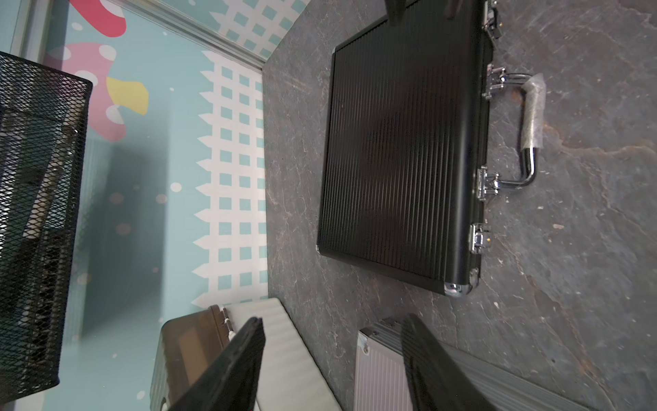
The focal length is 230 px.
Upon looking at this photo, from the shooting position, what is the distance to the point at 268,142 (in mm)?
631

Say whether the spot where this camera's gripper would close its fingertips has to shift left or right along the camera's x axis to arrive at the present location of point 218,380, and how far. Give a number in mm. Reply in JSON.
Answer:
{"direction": "left", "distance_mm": 31}

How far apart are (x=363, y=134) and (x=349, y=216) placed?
10.1 centimetres

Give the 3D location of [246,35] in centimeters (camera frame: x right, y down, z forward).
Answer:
(-24.6, -43.8, 65.6)

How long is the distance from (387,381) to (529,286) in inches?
6.54

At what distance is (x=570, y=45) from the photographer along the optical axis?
8.15 inches

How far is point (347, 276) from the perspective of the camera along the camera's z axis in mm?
382

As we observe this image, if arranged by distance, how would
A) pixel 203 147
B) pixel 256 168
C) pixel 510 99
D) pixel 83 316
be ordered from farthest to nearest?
1. pixel 256 168
2. pixel 203 147
3. pixel 83 316
4. pixel 510 99

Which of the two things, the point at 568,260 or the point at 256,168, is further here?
the point at 256,168

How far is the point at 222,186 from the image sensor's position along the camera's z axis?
1.957 feet

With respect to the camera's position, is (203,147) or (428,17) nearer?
(428,17)

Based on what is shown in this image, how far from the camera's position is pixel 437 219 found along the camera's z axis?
21.8 cm

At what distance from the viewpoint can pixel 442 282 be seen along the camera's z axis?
210 millimetres

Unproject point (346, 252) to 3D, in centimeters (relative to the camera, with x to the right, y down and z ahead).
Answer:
(1.9, 6.5, 30.1)

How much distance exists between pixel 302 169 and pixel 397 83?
0.929ft

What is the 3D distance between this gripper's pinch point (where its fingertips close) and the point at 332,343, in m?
0.350

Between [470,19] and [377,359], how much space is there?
33.5 centimetres

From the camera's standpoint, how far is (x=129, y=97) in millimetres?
502

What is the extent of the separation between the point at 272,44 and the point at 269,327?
28.03 inches

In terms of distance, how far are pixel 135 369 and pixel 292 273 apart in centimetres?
32.3

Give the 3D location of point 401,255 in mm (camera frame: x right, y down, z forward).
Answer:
(73, 55, 243)

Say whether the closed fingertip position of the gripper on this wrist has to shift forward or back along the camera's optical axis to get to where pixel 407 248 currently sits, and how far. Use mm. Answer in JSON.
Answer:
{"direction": "forward", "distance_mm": 143}

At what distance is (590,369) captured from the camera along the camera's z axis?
18.4cm

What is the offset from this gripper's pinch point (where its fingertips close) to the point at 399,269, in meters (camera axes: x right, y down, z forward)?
(0.070, 0.018, 0.146)

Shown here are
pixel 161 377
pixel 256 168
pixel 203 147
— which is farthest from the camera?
pixel 256 168

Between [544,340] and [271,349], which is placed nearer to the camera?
[544,340]

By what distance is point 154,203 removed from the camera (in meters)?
0.496
